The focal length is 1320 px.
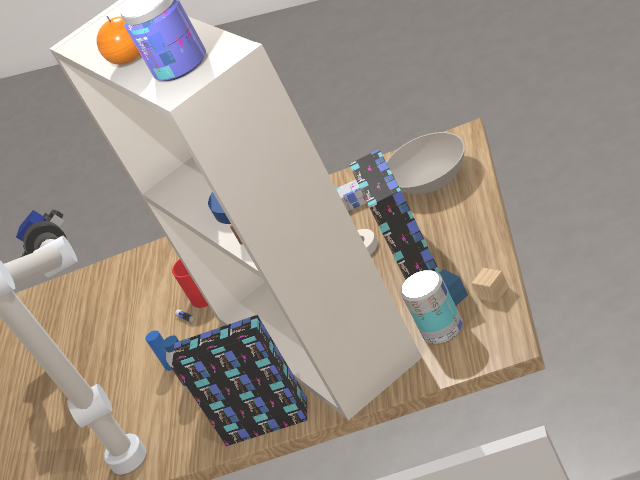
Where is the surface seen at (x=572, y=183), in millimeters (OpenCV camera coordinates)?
(736, -165, 3848)

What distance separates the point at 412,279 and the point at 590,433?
105.8 centimetres

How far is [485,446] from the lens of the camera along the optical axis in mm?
1729

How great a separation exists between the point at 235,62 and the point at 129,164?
0.521 meters

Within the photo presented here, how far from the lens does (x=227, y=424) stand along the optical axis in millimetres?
2236

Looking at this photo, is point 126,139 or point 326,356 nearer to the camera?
point 326,356

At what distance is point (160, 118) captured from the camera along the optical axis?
7.663ft

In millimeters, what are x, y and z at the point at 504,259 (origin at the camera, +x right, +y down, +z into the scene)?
(328, 35, 2346)

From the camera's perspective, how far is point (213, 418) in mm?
2228

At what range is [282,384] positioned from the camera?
218.3 centimetres

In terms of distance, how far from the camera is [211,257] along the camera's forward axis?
2.483 metres

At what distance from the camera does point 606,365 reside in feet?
10.611

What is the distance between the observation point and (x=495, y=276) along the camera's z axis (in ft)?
7.401

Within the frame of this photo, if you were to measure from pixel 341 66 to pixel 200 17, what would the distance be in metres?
1.017

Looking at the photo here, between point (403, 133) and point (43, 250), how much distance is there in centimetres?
233.2

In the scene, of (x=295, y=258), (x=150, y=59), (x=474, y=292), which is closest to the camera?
(x=150, y=59)

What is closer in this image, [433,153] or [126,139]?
[126,139]
